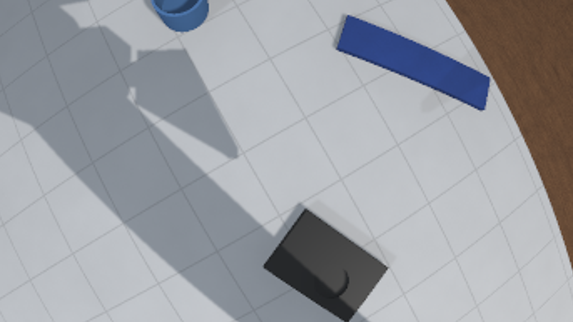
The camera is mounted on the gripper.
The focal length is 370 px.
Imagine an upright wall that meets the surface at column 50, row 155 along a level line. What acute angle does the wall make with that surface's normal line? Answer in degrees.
0

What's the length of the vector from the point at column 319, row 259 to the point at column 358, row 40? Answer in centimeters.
14.6

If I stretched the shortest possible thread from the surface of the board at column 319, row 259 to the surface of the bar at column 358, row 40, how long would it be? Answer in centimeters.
10.7

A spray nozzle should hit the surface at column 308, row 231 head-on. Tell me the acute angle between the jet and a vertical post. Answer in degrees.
0

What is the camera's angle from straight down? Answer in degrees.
6

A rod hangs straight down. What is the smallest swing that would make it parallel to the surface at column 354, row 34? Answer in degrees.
90

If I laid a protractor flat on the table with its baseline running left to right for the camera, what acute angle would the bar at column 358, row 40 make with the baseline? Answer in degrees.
19

